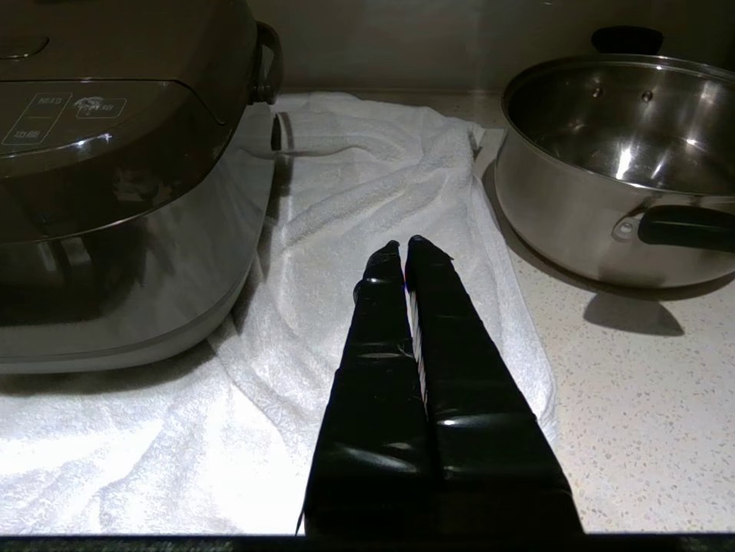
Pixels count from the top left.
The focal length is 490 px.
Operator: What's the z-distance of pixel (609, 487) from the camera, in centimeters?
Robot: That's 31 cm.
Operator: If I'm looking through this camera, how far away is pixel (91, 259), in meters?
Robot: The camera is 0.26 m from pixel (91, 259).
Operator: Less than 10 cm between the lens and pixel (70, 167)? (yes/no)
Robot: No
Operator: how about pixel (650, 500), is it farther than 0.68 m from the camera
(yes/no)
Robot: No
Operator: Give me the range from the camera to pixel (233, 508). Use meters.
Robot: 0.29 m, roughly.
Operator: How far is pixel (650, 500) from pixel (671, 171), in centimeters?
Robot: My estimate is 33 cm.
